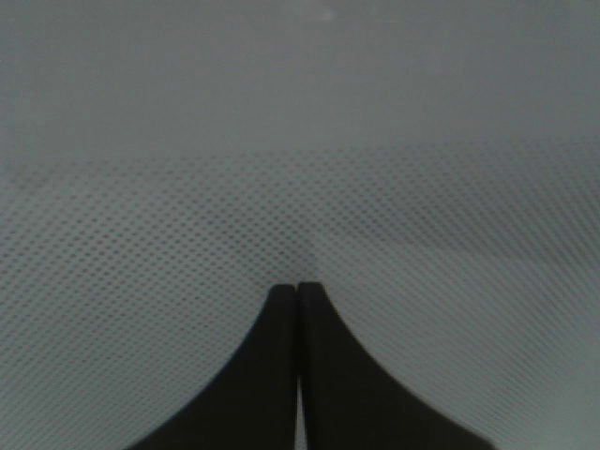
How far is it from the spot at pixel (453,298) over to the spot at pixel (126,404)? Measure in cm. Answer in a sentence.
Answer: The direct distance between the spot at pixel (453,298) and the spot at pixel (126,404) works out to 10.1 cm.
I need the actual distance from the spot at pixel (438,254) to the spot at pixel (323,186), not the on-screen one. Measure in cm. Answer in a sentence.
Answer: The segment joining the spot at pixel (438,254) and the spot at pixel (323,186) has a length of 4.0 cm.
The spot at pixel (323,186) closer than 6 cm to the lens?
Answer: No
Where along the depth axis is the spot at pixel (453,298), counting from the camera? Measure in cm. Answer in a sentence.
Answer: Measured from the camera, the spot at pixel (453,298) is 14.0 cm away.
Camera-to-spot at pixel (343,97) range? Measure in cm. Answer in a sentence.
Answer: The picture puts the spot at pixel (343,97) at a depth of 11.9 cm.
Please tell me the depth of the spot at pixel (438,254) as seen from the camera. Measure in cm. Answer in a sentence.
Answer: The z-distance from the camera to the spot at pixel (438,254) is 13.6 cm.
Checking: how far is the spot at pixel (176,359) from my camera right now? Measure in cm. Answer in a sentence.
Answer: The z-distance from the camera to the spot at pixel (176,359) is 13.3 cm.
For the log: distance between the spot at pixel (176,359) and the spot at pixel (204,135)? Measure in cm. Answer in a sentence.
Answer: The distance from the spot at pixel (176,359) to the spot at pixel (204,135) is 6.5 cm.
